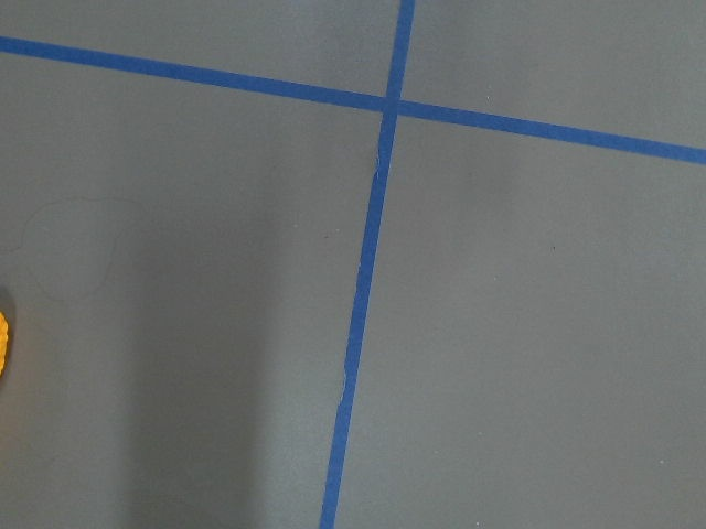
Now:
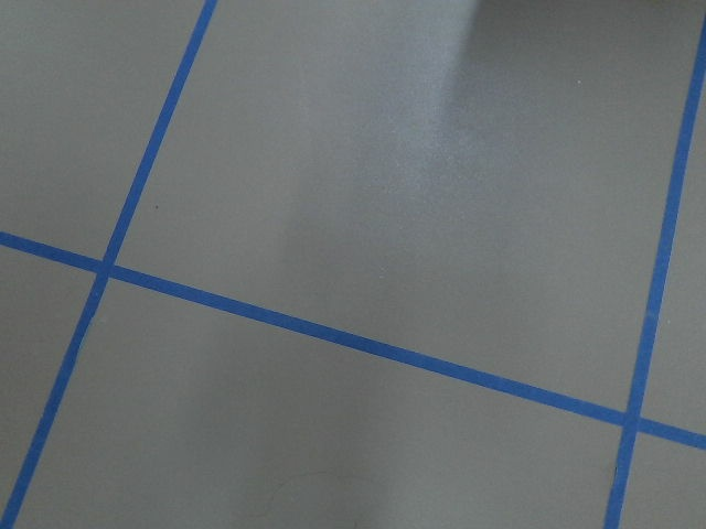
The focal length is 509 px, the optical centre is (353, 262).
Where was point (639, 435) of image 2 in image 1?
[399, 118]
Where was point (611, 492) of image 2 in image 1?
[374, 178]
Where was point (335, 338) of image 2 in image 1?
[68, 56]
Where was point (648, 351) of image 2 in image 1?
[406, 29]
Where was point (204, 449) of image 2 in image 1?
out of view
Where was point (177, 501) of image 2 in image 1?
out of view
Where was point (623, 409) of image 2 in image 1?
[383, 93]
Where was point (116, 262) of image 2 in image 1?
out of view
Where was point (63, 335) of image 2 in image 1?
out of view
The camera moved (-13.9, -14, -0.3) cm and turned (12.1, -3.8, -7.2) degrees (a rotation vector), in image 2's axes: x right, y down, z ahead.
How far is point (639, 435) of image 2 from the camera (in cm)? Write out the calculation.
Match in image 1: (399, 118)
Lens distortion: small
With the camera's turn undone = (399, 118) rotated by (-12.1, 3.8, 7.2) degrees = (442, 237)
Parallax in y = 237 − 435 = -198 px
Pixels from centre = 237 − 262 = -25 px
Depth = (focal length × move down − pixels from centre × move ahead) ÷ parallax = (509 × (-14) − (-25) × (-0.3)) ÷ (-198) = (-7126 − 7.5) ÷ (-198) = -7133.5 ÷ (-198) = 36.0 cm
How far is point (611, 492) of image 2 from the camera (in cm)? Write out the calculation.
Match in image 1: (374, 178)
Lens distortion: small
With the camera's turn undone = (374, 178) rotated by (-12.1, 3.8, 7.2) degrees = (411, 291)
Parallax in y = 291 − 492 = -201 px
Pixels from centre = 291 − 262 = 29 px
Depth = (focal length × move down − pixels from centre × move ahead) ÷ parallax = (509 × (-14) − 29 × (-0.3)) ÷ (-201) = (-7126 − (-8.7)) ÷ (-201) = -7117.3 ÷ (-201) = 35.4 cm
